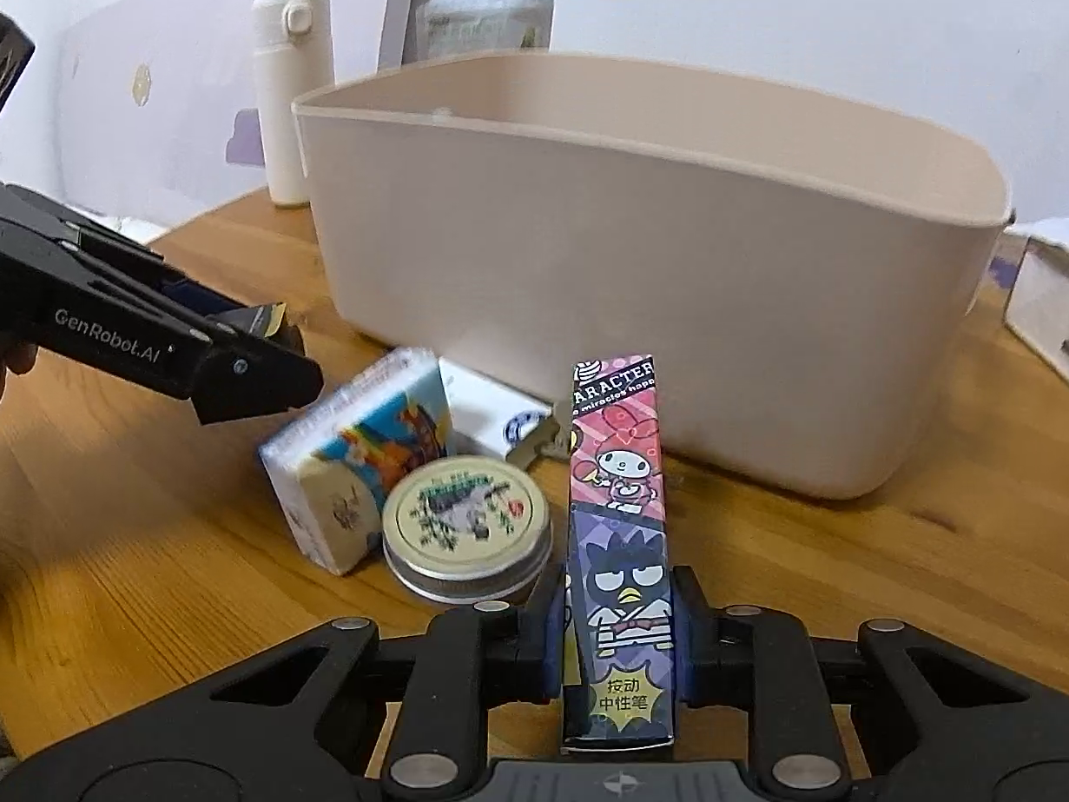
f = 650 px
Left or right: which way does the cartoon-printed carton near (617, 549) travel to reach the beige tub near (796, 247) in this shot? right
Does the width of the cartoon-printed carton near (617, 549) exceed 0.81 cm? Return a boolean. true
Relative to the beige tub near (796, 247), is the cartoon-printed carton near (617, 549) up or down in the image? down
